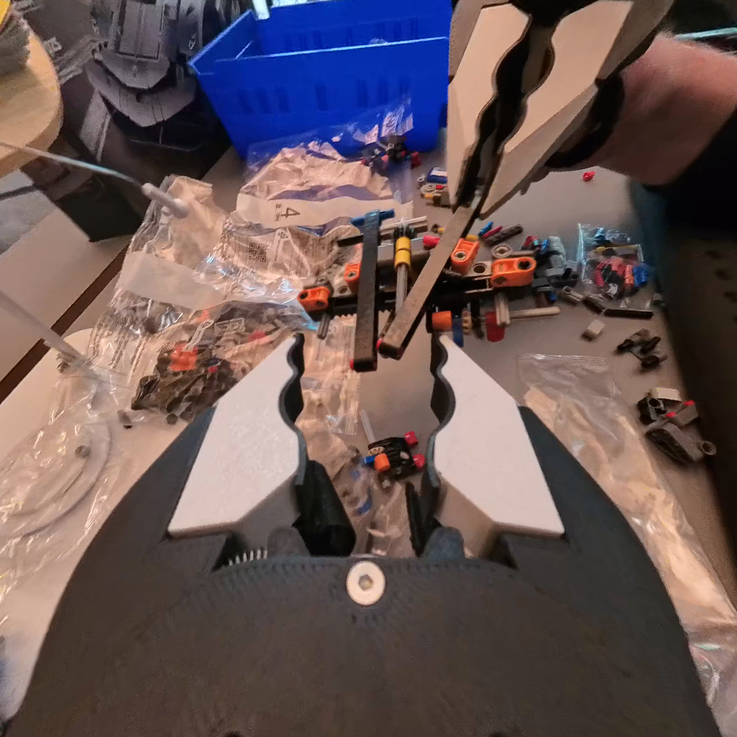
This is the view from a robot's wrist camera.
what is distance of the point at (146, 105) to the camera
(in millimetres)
331 millimetres
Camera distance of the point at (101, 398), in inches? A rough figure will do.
9 inches
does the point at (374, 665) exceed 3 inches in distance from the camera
No
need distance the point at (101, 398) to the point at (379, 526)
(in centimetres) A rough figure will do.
22 centimetres
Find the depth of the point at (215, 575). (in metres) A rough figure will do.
0.05 metres
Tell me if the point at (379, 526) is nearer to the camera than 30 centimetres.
Yes
